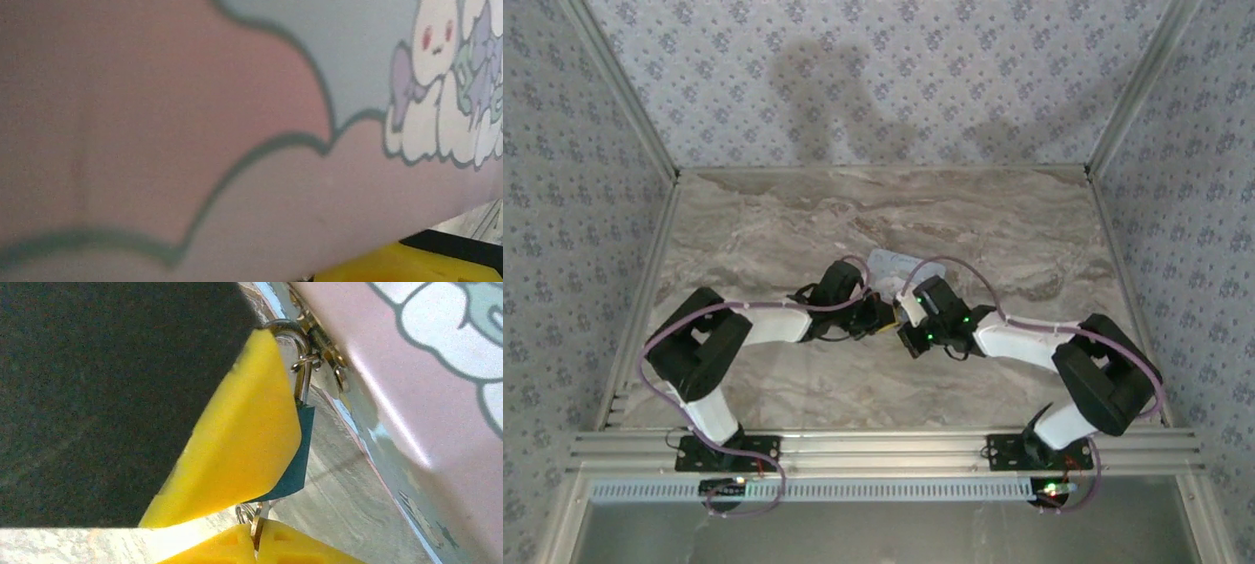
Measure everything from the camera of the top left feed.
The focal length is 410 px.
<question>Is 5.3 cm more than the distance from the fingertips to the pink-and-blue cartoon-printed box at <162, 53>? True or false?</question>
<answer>false</answer>
